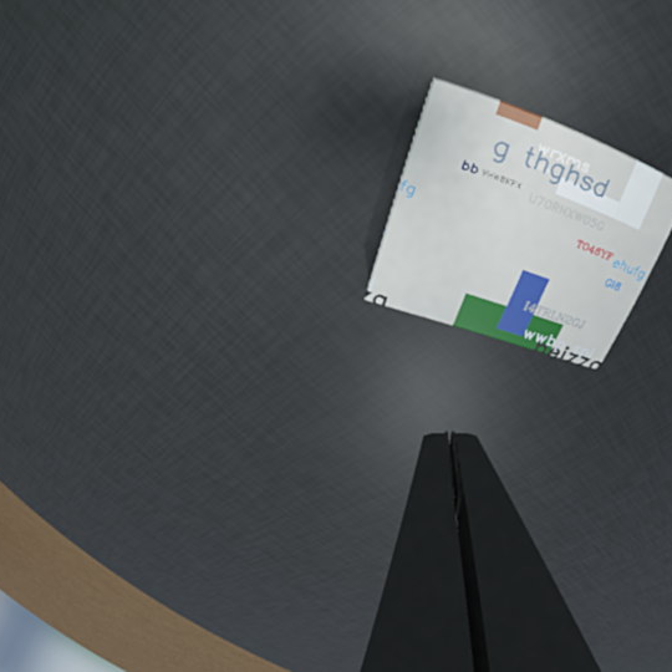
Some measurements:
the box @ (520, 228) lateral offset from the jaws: 0.036 meters to the right
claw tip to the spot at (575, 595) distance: 0.351 meters
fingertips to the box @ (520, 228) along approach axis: 0.094 meters
